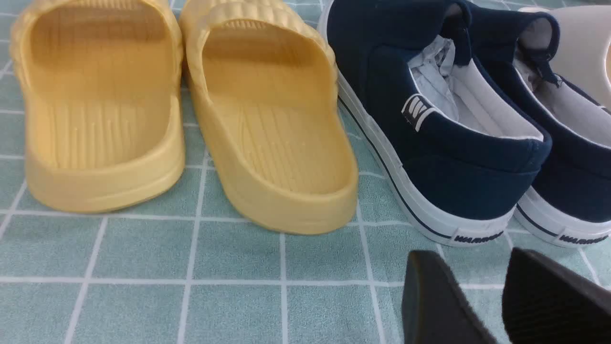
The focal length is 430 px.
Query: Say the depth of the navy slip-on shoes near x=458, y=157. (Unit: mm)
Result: Around 222 mm.
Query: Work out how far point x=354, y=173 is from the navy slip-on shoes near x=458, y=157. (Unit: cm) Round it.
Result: The distance is about 6 cm.
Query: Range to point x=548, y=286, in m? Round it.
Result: Its depth is about 0.10 m.
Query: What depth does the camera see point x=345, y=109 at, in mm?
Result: It's roughly 326 mm from the lens.
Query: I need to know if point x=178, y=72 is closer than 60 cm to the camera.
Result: Yes
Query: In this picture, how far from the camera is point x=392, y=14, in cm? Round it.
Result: I'd say 29 cm.
